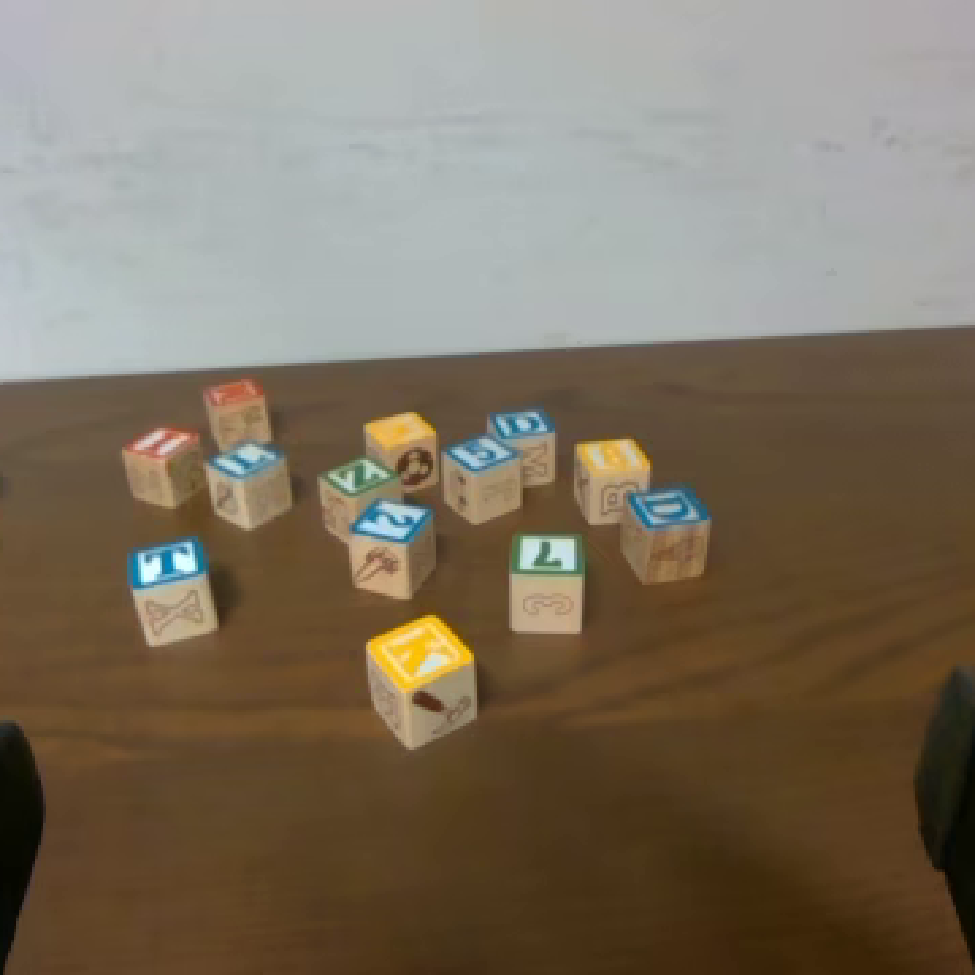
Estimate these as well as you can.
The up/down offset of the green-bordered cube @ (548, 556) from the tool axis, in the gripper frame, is 0.105 m down.
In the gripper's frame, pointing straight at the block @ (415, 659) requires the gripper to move down.
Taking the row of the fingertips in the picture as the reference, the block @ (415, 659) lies above it.
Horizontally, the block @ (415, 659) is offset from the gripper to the left.
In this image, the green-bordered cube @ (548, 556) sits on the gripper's right.
